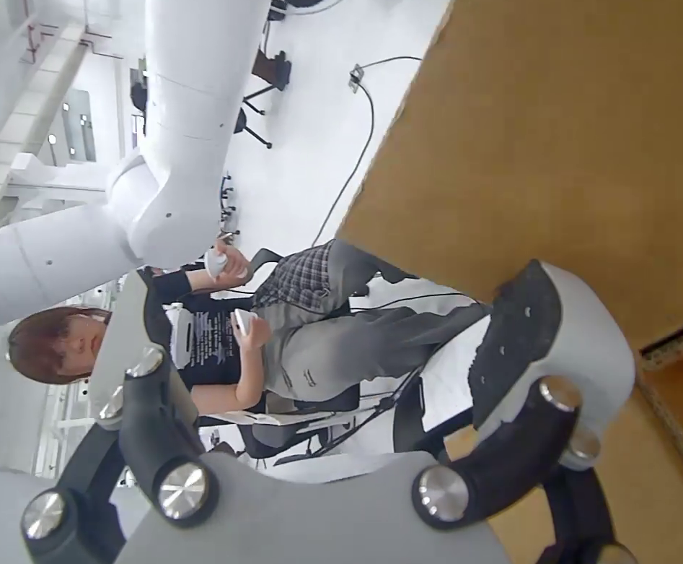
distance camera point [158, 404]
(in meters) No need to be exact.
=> 0.07 meters.
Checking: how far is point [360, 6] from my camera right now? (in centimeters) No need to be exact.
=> 174 centimeters.
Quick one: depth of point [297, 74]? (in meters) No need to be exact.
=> 2.57 meters.
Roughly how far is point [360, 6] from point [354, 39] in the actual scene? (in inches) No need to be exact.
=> 7 inches.
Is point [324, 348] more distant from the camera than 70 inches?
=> Nope.
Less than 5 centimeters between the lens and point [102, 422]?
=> Nope.
